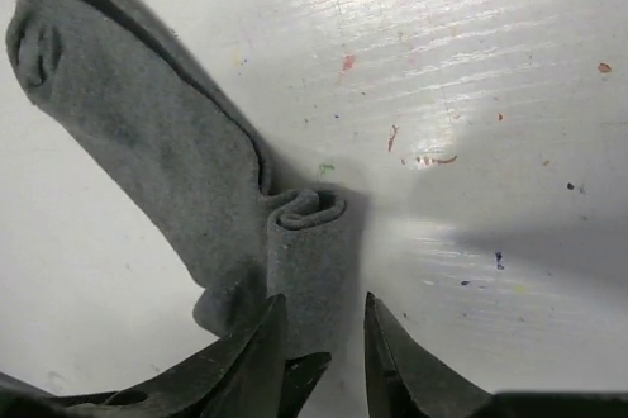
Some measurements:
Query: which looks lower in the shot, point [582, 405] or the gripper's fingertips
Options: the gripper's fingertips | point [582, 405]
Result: point [582, 405]
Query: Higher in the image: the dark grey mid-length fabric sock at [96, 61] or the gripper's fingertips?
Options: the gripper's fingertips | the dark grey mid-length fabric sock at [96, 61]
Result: the dark grey mid-length fabric sock at [96, 61]
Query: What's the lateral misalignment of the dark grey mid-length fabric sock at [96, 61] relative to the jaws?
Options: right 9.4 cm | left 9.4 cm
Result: left 9.4 cm
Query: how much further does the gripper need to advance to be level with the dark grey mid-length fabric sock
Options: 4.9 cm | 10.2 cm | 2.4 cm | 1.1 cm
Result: 10.2 cm
